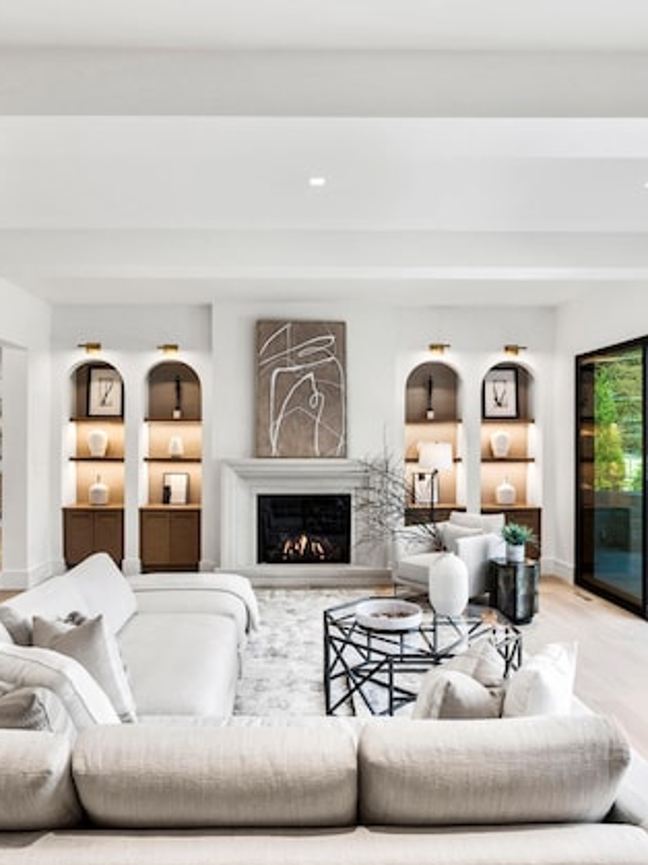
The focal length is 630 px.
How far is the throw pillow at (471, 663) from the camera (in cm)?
193.0
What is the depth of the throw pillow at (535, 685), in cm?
162.8
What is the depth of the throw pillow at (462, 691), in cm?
166.5
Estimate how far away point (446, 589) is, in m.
3.463
